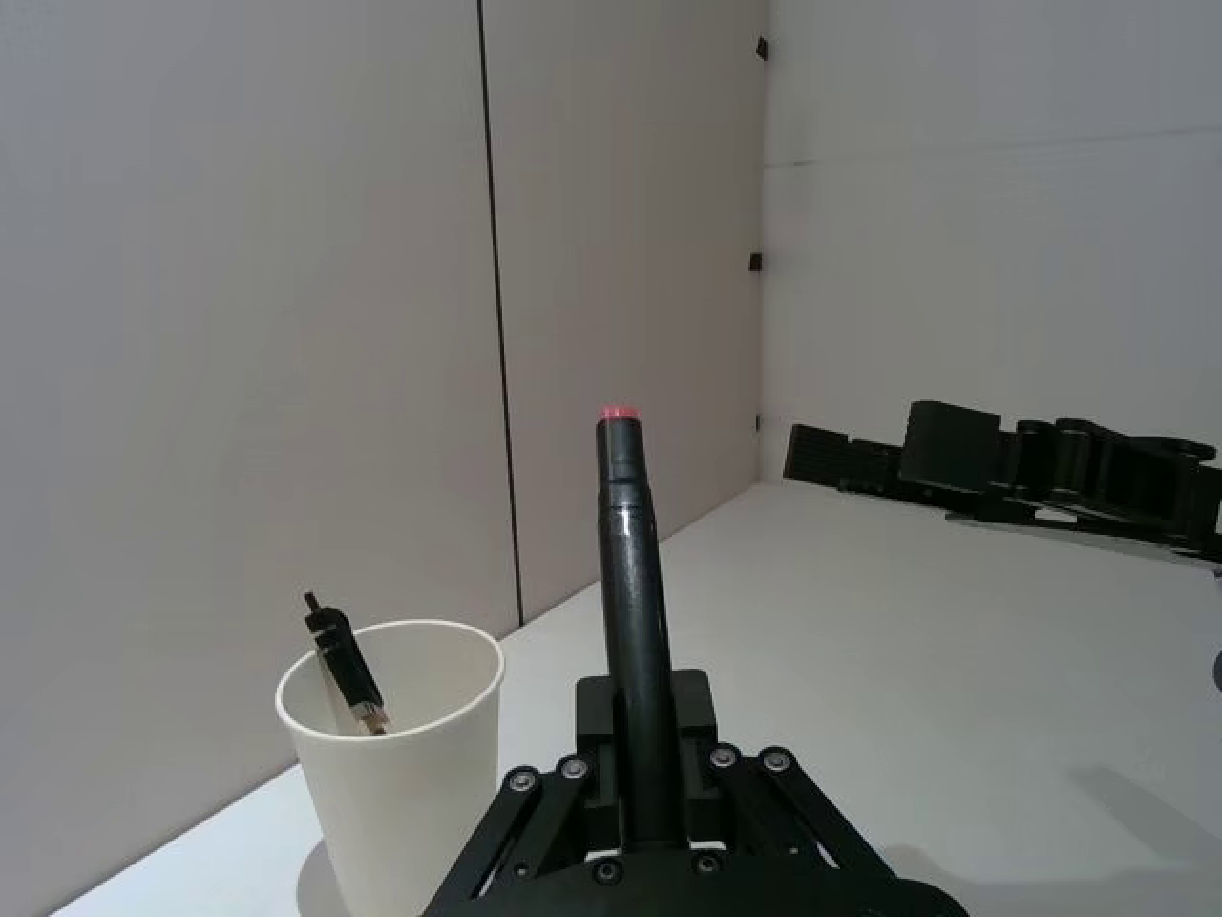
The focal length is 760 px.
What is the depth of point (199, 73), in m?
0.332
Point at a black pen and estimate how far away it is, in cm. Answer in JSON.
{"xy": [329, 625], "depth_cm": 31.6}
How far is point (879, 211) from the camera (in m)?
0.715
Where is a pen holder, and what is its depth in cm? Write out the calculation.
Pixel: (401, 797)
Opposite edges: (313, 798), (497, 733)
Span in pixels = sqrt((497 - 313)^2 + (798 - 733)^2) = 195 px
Real span: about 7.1 cm
Distance from the camera = focal length * real span / span in pixels = 760 * 7.1 / 195 = 27.7 cm
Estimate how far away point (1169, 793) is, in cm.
39.1
